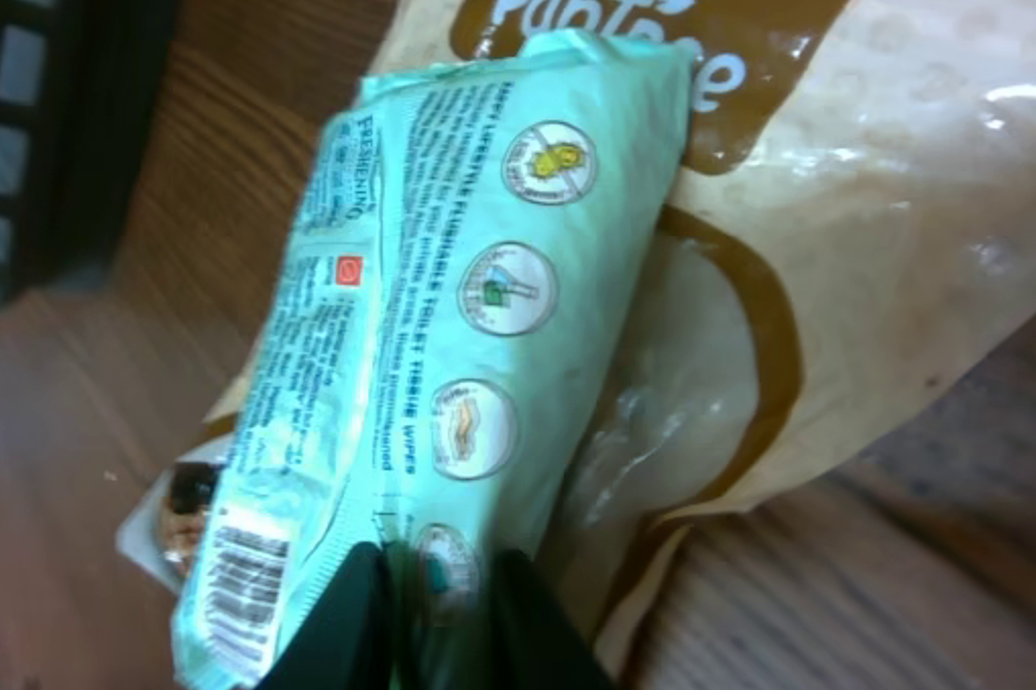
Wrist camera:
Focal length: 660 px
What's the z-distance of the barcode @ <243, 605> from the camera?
It's roughly 11.0 cm from the lens.
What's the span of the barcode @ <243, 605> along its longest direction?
Around 2.3 cm, longest side.
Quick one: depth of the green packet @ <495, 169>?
About 9.8 cm.
